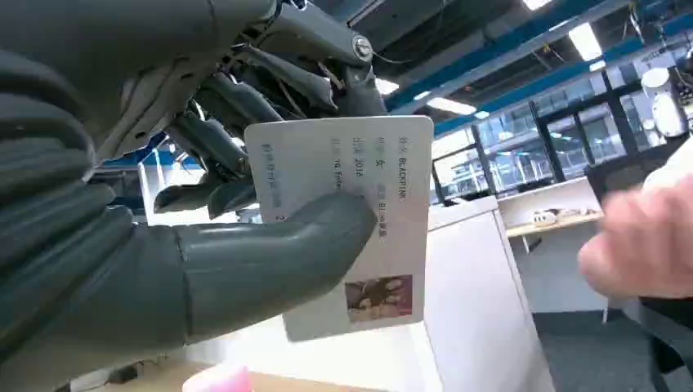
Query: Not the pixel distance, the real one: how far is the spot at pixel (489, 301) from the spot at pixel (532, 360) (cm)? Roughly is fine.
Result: Straight line: 8 cm.
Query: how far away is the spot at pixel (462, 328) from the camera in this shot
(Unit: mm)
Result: Looks like 291 mm.
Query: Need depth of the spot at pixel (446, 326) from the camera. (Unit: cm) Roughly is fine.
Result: I'd say 28 cm.
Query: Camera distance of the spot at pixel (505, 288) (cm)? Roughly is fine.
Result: The camera is 35 cm from the spot at pixel (505, 288).
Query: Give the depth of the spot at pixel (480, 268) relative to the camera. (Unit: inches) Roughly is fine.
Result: Looks like 13 in.
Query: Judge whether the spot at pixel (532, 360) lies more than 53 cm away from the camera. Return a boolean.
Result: false
